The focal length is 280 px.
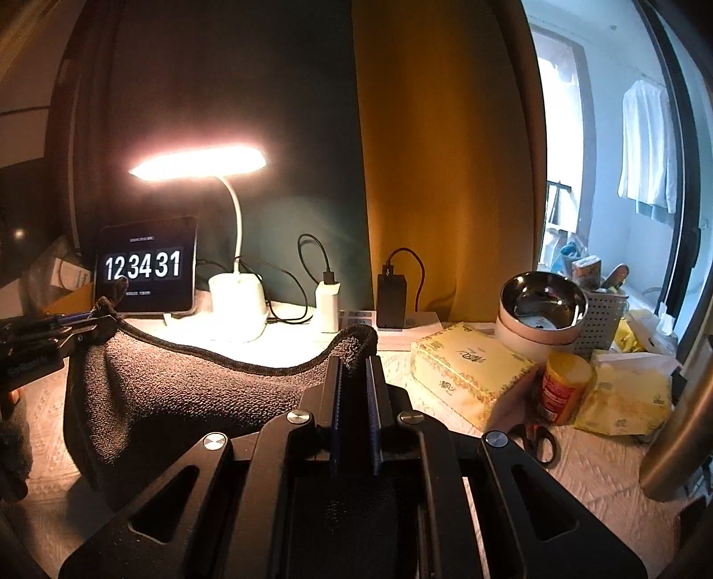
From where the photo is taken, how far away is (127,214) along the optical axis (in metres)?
0.432

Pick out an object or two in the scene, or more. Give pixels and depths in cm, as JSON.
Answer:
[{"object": "dark towel", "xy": [187, 392], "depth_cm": 12.0}]

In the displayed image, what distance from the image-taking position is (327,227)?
0.395 metres

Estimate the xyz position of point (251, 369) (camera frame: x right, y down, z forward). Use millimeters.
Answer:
(-60, 46, 150)

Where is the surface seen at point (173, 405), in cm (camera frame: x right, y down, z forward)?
(-9.5, 6.1, 11.3)

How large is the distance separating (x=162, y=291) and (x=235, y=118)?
323 mm

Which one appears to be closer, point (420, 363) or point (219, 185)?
point (420, 363)

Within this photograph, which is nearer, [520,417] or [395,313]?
[520,417]

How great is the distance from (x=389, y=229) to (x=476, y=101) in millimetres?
226

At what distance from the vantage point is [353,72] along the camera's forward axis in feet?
0.975

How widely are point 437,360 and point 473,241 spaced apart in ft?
0.567

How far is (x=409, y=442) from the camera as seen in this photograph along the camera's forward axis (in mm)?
71

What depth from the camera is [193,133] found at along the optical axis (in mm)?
365

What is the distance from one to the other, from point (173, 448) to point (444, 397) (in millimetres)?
251

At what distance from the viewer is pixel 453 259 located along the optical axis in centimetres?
37.1

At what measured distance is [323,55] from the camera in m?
0.285

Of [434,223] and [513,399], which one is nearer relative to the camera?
[513,399]

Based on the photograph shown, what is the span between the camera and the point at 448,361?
10.29 inches
